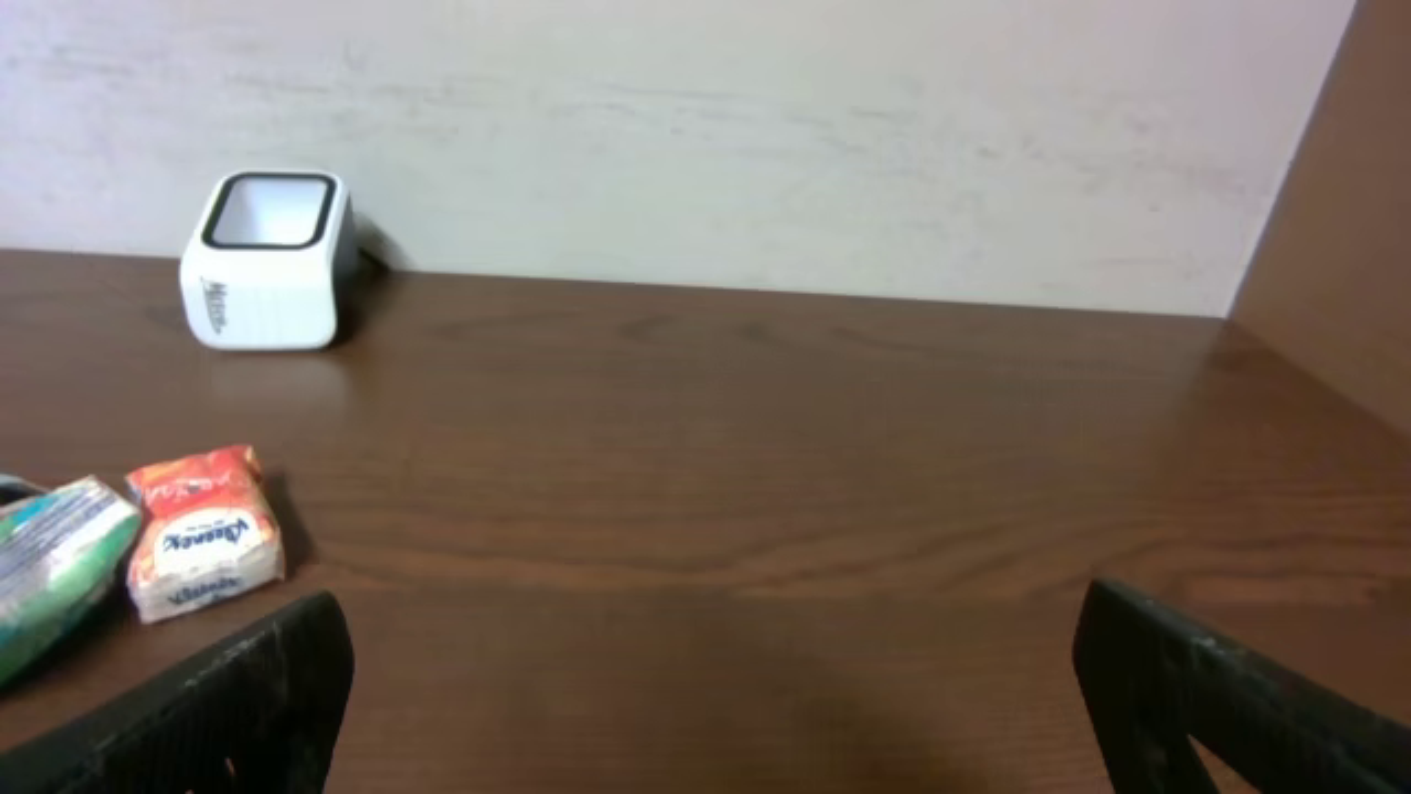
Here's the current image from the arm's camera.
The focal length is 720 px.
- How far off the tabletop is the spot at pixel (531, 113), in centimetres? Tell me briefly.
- It's 13.4cm up.
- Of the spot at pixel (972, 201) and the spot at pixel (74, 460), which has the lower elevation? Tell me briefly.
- The spot at pixel (74, 460) is lower.
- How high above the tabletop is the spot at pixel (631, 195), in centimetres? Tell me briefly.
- Its height is 7.6cm.
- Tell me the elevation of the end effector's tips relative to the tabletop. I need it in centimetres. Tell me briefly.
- The drop is 16.2cm.
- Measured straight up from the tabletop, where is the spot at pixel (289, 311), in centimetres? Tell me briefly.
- Its height is 3.0cm.
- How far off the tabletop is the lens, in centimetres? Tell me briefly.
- It's 24.1cm up.
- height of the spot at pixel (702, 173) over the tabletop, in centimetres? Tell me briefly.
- It's 9.7cm up.
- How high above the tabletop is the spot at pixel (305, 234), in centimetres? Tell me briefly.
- Its height is 6.7cm.
